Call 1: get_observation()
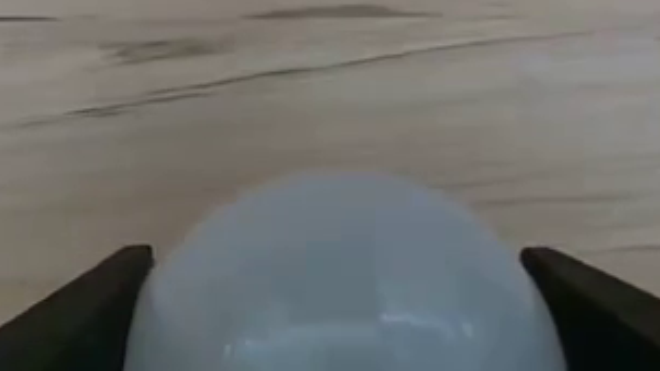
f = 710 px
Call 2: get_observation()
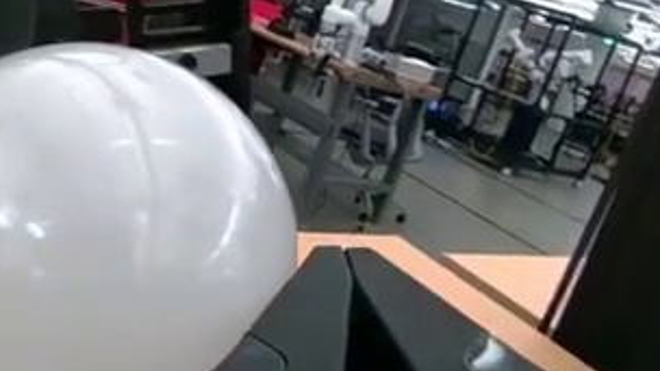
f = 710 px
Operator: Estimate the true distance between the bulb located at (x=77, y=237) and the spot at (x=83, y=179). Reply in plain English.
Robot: I'd say 0.9 cm.
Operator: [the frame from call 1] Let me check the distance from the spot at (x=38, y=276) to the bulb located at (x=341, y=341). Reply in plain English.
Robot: They're about 6.3 cm apart.
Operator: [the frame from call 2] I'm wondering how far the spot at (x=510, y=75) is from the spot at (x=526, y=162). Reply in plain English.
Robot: Straight line: 76.3 cm.
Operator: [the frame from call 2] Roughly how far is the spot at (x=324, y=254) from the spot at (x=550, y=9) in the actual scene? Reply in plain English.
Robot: roughly 627.6 cm
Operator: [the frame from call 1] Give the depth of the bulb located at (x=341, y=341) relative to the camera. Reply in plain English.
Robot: It's roughly 7.7 cm from the lens.
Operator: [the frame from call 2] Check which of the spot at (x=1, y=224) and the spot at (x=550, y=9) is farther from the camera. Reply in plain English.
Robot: The farther one is the spot at (x=550, y=9).
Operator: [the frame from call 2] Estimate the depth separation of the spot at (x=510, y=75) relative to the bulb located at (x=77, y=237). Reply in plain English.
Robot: Close to 601.7 cm.
